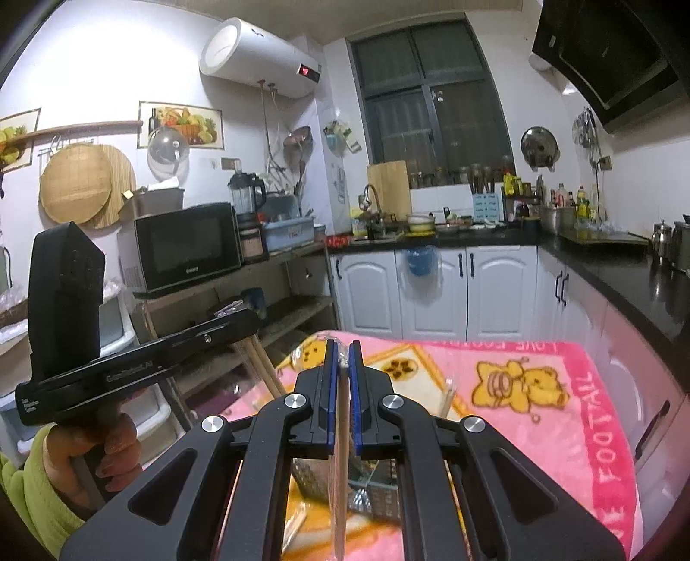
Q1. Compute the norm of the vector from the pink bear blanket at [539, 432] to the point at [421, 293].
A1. 121.6 centimeters

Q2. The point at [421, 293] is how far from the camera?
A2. 148.9 centimeters

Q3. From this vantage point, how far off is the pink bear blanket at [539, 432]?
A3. 29.5 centimeters

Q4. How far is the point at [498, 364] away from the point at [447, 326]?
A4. 100.4 centimeters

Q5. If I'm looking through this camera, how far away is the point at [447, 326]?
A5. 147.8 centimeters

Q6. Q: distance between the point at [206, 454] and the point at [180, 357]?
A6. 7.3 centimeters

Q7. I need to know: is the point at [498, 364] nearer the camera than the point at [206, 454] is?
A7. no

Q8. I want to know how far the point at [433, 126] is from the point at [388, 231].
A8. 94.9 centimeters

